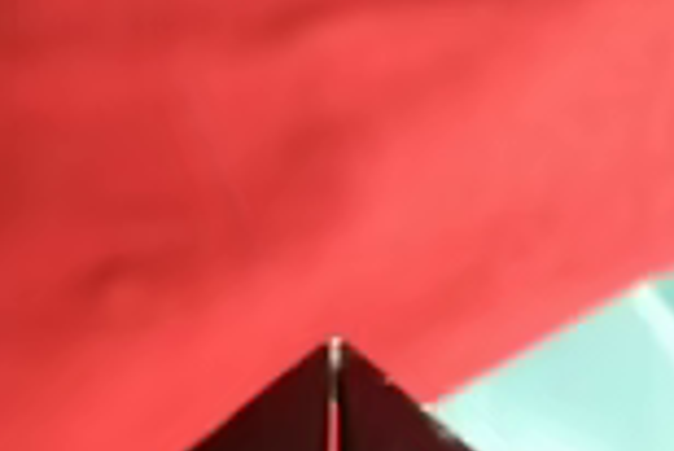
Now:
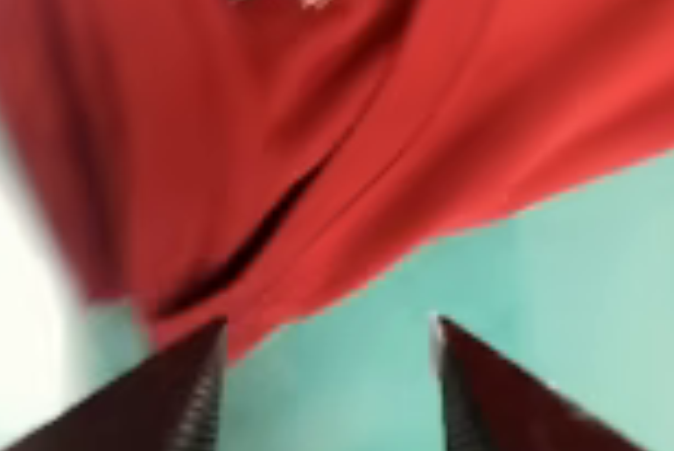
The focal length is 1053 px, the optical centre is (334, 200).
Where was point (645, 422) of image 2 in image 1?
out of view
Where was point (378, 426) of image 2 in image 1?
out of view
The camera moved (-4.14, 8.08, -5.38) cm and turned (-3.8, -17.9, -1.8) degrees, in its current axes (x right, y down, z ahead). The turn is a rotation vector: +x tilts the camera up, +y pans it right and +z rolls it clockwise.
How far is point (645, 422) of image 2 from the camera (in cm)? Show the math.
In image 1: out of view, so can't triangulate
Depth ≈ 38.4 cm
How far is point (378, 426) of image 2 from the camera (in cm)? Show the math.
In image 1: out of view, so can't triangulate
Depth ≈ 35.4 cm
